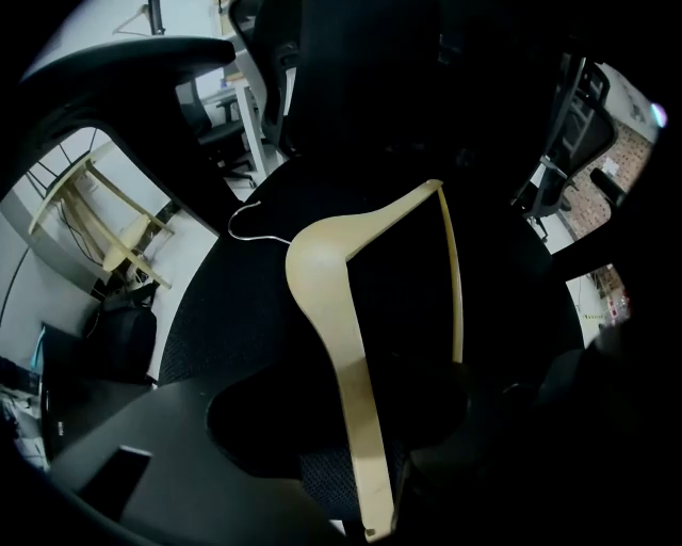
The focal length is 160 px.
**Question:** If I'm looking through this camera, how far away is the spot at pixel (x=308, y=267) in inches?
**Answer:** Looks like 4.7 in.

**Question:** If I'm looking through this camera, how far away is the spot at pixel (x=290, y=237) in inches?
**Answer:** Looks like 5.5 in.

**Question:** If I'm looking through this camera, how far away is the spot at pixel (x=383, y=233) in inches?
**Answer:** Looks like 5.7 in.

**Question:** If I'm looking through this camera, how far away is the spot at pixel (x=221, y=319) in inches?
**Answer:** Looks like 4.1 in.

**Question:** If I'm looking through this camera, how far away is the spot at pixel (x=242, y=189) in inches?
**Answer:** Looks like 42.0 in.

